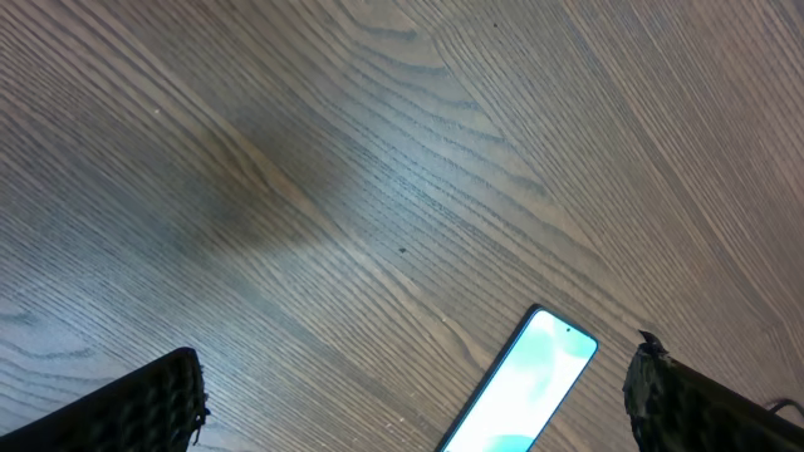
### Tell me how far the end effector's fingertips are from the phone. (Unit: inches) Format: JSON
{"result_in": 10.9}

